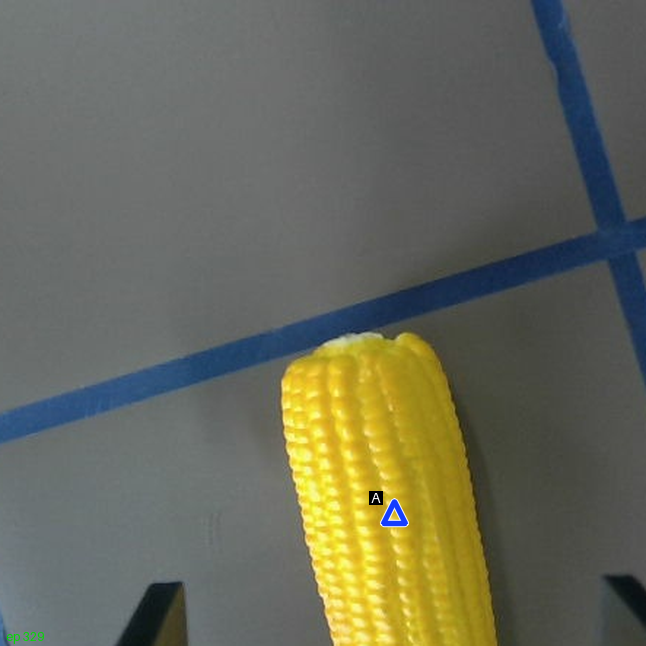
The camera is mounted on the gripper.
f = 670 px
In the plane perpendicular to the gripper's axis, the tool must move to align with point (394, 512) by 0 cm right and 1 cm up.
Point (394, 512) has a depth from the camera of 19 cm.
